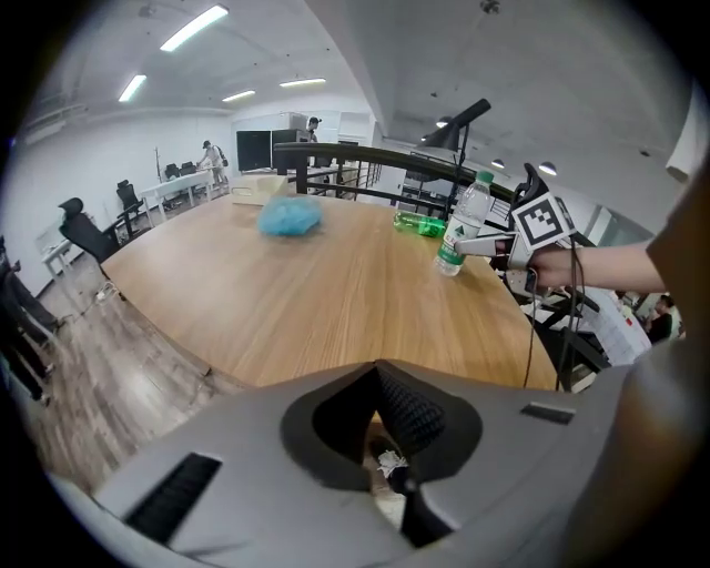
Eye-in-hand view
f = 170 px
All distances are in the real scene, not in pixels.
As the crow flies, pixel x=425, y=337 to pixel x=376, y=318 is 7.3 centimeters.
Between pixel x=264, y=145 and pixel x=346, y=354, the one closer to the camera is pixel x=346, y=354.
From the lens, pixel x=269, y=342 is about 17.7 centimeters away.
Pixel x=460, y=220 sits 28.3 centimeters from the camera.
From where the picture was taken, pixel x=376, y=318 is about 23.3 centimeters away.
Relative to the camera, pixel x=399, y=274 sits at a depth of 32.7 centimeters.
